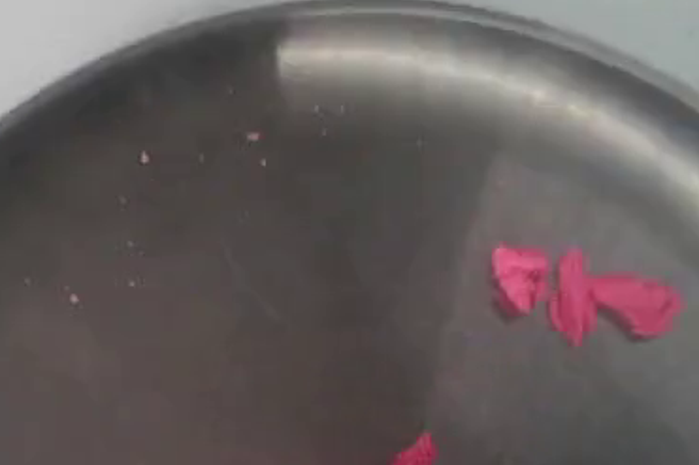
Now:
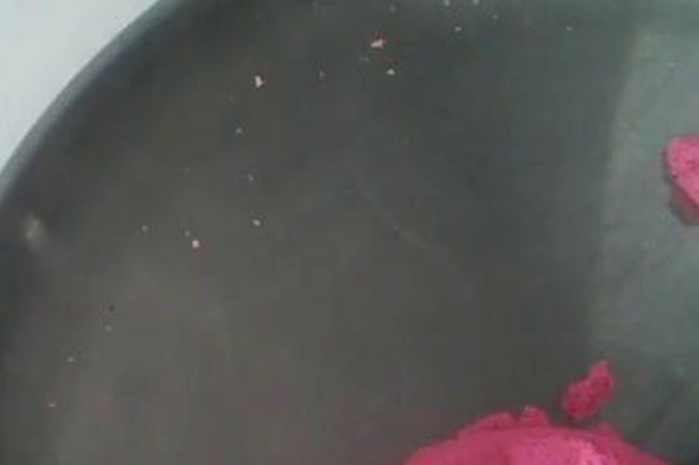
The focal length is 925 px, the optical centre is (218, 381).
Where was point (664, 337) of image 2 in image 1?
[479, 418]
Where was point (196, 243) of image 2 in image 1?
[74, 298]
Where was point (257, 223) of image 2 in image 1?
[133, 283]
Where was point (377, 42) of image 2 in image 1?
[253, 135]
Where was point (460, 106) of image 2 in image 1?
[322, 198]
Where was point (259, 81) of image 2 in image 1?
[145, 158]
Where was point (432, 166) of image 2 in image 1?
[293, 248]
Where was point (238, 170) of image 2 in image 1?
[120, 233]
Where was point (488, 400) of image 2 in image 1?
[326, 460]
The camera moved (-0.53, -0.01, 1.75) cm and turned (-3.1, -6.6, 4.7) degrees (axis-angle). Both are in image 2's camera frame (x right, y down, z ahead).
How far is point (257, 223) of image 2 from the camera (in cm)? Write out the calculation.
In image 1: (133, 283)
Lens distortion: small
Corrected for the turn = (133, 283) rotated by (3.1, 6.6, -4.7) degrees = (230, 236)
Disparity in x = 230 - 257 = -27 px
Pixels from centre = 230 - 218 = 12 px
Depth = (focal length * move right - pixels from centre * move ahead) / disparity = (925 * (-0.53) - 12 * 1.75) / (-27) = (-490.25 - 21) / (-27) = -511.25 / (-27) = 18.9 cm
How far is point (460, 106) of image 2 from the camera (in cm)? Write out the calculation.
In image 1: (322, 198)
Lens distortion: small
Corrected for the turn = (322, 198) rotated by (3.1, 6.6, -4.7) degrees = (416, 129)
Disparity in x = 416 - 460 = -44 px
Pixels from centre = 416 - 218 = 198 px
Depth = (focal length * move right - pixels from centre * move ahead) / disparity = (925 * (-0.53) - 198 * 1.75) / (-44) = (-490.25 - 346.5) / (-44) = -836.75 / (-44) = 19.0 cm
